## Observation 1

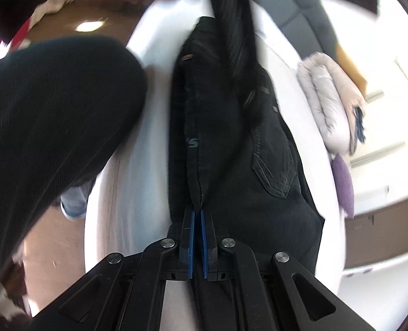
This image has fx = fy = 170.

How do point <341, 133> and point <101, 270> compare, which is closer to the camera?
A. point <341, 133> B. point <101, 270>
B.
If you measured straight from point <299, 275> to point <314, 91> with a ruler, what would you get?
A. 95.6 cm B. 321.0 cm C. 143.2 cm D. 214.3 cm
C.
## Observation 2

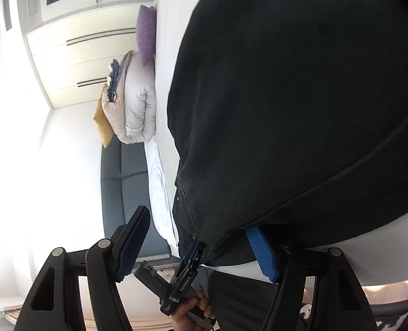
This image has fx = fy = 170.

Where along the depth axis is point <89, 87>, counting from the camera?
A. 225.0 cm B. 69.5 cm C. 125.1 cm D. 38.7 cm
A.
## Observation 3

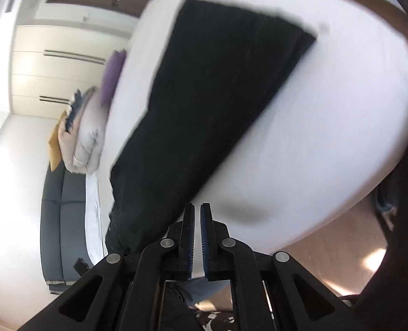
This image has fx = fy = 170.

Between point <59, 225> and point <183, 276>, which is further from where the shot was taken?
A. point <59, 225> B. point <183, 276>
A.
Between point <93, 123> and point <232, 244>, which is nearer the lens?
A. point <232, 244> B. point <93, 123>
A.
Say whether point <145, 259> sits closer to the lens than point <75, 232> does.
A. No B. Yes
B.
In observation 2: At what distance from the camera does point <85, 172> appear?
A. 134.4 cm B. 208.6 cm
B.
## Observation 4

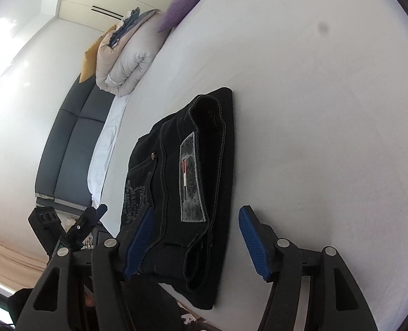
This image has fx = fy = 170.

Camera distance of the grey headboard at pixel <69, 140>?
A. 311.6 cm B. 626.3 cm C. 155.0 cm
C.
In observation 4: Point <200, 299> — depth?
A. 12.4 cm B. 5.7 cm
A.
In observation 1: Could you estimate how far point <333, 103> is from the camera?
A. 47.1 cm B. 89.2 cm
B.
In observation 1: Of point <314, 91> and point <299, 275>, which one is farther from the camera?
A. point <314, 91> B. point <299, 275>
A.
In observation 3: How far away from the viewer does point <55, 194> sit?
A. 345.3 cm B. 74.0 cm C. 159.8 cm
C.
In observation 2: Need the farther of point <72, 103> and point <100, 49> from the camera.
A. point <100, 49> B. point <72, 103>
B.
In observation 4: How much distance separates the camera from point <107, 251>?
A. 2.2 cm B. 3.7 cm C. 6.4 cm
C.
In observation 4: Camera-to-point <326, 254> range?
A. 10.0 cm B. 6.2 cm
B.
